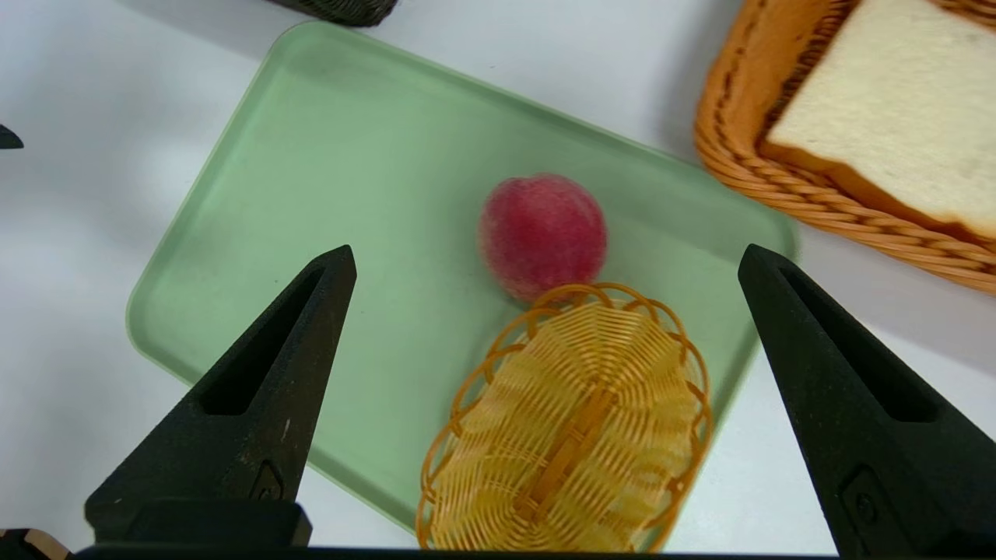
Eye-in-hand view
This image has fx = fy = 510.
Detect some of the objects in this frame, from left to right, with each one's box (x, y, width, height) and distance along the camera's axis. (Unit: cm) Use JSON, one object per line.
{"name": "black object", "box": [77, 246, 919, 314], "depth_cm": 6.7}
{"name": "green tray", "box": [128, 23, 667, 507], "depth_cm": 35.6}
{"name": "yellow wicker basket", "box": [416, 284, 295, 267], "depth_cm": 28.0}
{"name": "red peach", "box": [478, 173, 130, 129], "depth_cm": 24.6}
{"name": "brown wicker basket", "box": [695, 0, 301, 295], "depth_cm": 25.9}
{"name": "white bread slice", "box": [759, 0, 237, 241], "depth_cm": 25.9}

